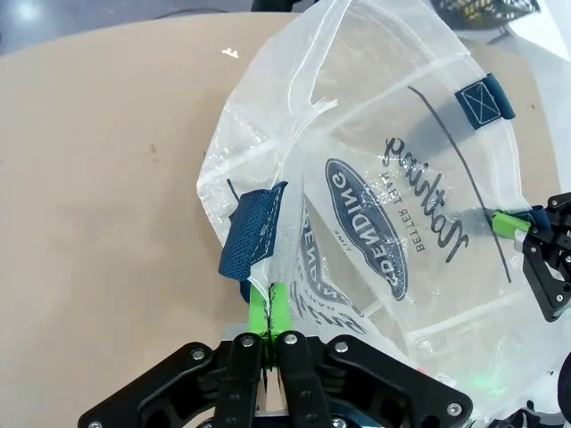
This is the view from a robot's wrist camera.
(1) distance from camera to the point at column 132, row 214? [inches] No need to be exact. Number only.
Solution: 12
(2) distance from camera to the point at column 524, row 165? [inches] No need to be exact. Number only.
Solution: 22
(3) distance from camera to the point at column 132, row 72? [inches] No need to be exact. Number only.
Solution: 13
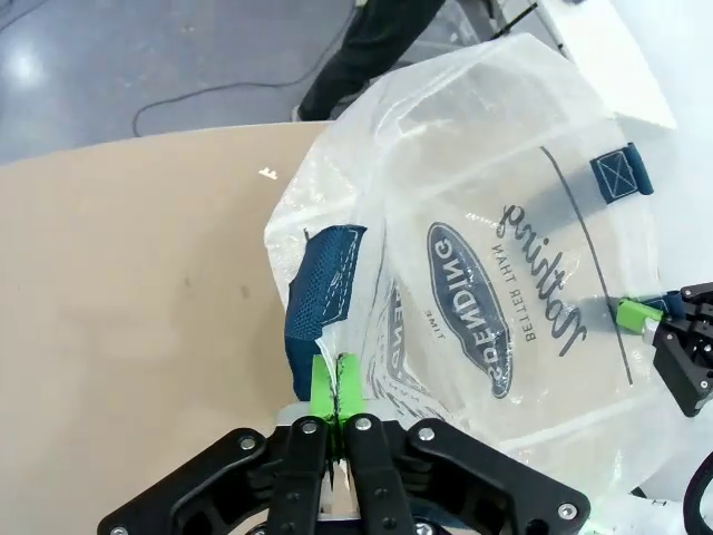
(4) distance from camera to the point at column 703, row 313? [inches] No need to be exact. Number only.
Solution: 8
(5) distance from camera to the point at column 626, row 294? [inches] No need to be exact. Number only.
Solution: 10
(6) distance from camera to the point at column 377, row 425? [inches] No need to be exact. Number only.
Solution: 4
